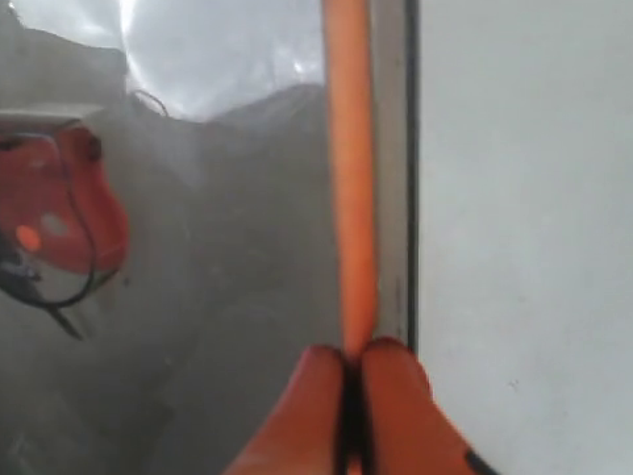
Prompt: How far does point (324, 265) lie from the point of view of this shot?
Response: About 22.8 centimetres.

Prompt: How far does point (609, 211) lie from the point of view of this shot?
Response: About 22.3 centimetres.

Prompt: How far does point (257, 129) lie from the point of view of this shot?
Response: About 22.4 centimetres.

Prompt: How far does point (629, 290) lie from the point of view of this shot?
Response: About 22.5 centimetres.

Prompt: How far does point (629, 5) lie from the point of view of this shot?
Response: About 21.6 centimetres.

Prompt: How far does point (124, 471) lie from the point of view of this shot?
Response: About 24.4 centimetres.

